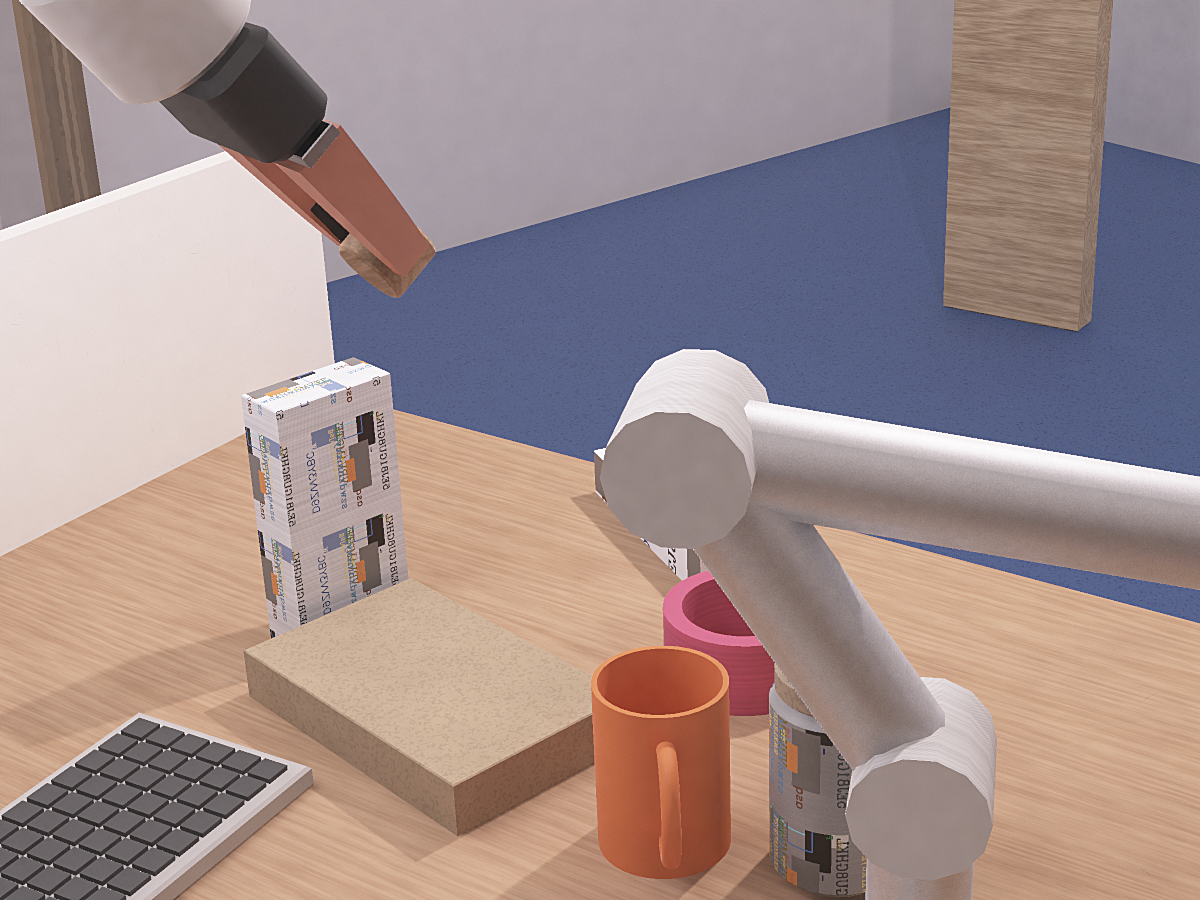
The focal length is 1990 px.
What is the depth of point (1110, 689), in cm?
119.6
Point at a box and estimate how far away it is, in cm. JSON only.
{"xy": [430, 702], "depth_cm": 114.8}
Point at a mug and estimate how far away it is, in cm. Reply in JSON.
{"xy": [662, 761], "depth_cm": 99.2}
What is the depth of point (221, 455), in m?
1.555
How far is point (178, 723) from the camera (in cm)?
120.1
